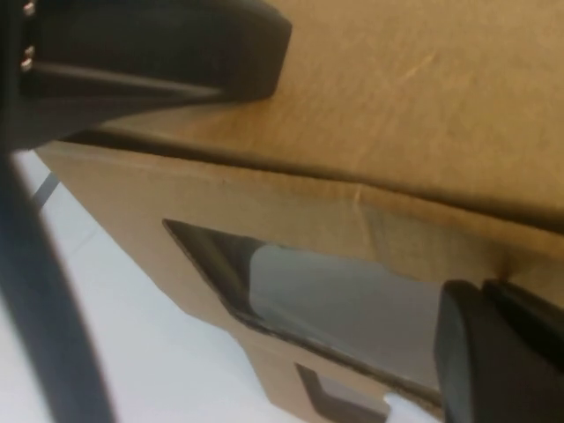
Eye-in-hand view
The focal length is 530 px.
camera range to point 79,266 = 59.2 cm
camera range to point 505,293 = 10.1 cm
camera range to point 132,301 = 52.8 cm
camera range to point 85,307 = 54.5 cm
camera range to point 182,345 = 47.2 cm
